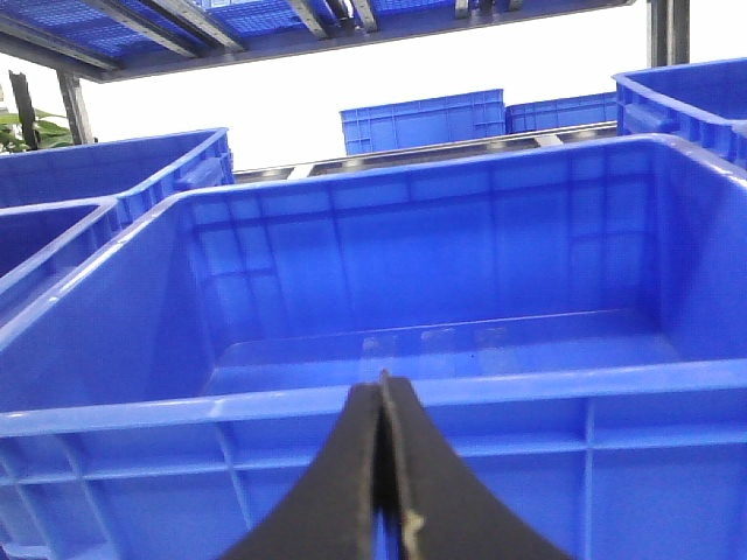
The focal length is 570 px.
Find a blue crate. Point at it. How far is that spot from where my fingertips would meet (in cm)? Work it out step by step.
Where the fingertips would meet: pixel (384, 424), depth ≈ 11.7 cm
Blue crate: pixel (470, 116), depth ≈ 152.0 cm
Forward = object depth - fingertip depth = 152.0 - 11.7 = 140.3 cm
Right of the fingertips ≈ 26.4 cm
Down from the fingertips ≈ -43.0 cm
Distance = sqrt(forward^2 + right^2 + down^2) = sqrt(140.3^2 + 26.4^2 + (-43.0)^2) = 149.1 cm
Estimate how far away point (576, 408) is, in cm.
20.9
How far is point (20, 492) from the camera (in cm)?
24.5
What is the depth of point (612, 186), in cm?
48.6
